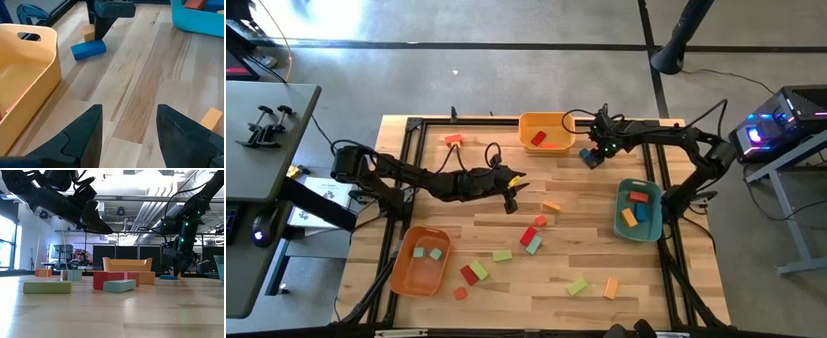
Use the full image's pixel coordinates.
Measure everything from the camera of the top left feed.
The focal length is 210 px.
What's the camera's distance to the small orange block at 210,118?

Its depth is about 22.9cm.

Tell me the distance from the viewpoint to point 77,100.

I'd estimate 31.4cm.

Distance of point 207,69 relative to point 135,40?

About 14.4cm.

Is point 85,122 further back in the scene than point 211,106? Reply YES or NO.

NO

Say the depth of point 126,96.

Its depth is about 30.8cm.

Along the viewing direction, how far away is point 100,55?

Approximately 38.9cm.

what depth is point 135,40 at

41.1cm.

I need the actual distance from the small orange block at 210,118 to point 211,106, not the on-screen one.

I'd say 5.4cm.

